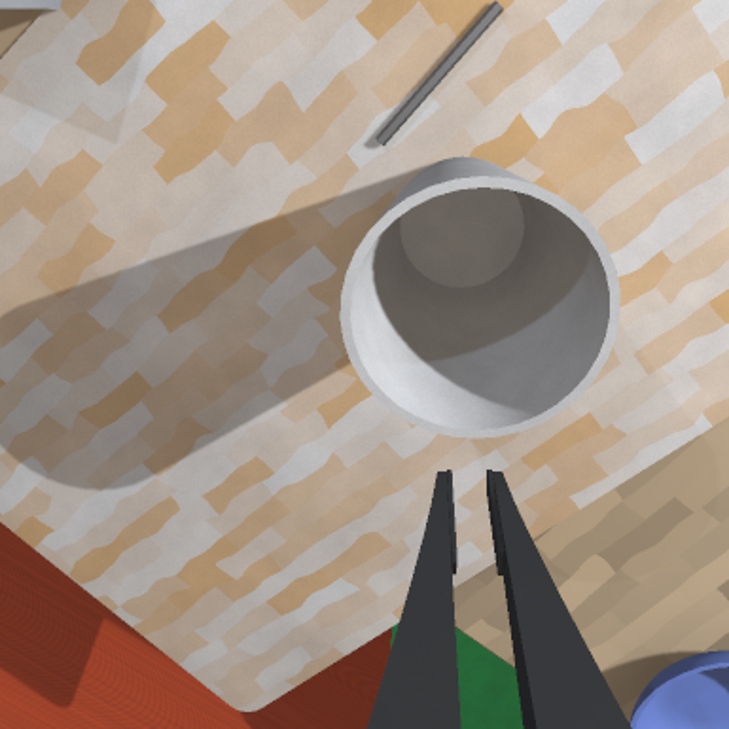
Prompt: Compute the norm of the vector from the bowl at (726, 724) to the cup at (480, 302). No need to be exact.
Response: Roughly 12 inches

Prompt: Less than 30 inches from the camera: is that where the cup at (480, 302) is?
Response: Yes

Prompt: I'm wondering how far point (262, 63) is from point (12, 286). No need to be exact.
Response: Roughly 6 inches

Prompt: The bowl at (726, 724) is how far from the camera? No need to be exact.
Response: Roughly 17 inches

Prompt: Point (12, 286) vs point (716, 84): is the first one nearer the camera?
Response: No

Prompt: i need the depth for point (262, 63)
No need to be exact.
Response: Roughly 12 inches

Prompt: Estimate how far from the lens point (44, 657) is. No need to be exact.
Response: Roughly 25 inches

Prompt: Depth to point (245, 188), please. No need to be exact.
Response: Roughly 12 inches

